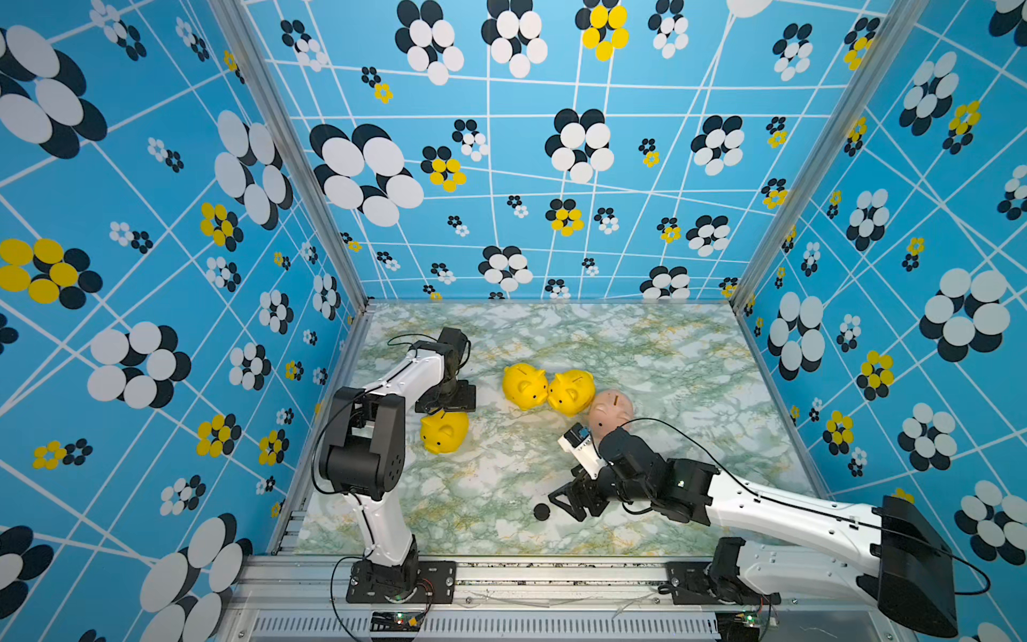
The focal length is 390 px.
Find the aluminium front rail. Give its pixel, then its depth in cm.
(779, 625), 69.7 cm
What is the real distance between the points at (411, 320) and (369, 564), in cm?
70.2
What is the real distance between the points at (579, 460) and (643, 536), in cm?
27.3
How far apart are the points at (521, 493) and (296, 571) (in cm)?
47.5
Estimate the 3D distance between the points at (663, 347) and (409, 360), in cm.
74.9
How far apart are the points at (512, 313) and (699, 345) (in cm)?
55.0
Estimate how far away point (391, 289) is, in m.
1.236
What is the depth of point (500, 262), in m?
1.159
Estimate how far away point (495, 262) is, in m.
1.164
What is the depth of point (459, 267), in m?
1.180
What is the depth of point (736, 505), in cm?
51.6
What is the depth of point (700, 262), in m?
1.147
